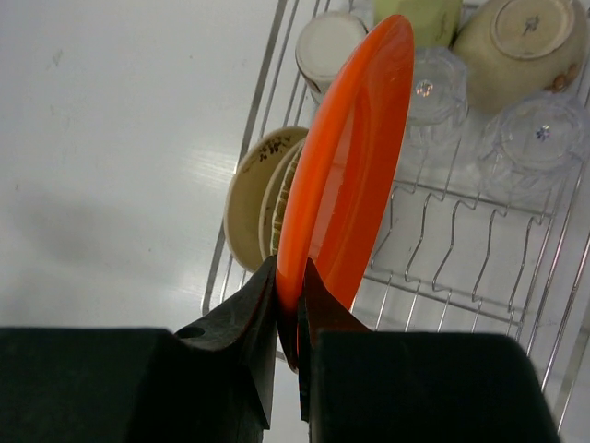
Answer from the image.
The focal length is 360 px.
- more remote of the spot at <561, 401> and the spot at <410, 80>: spot at <561, 401>
- the spot at <356, 218> depth estimate (metres): 0.214
- farther from lens, the spot at <474, 315> or the spot at <251, 321>: spot at <474, 315>
- the spot at <171, 244> depth (metres): 0.490
- depth at the spot at <544, 147> (metres): 0.270
- d(the spot at <356, 218>, the spot at <410, 80>) (metres): 0.080
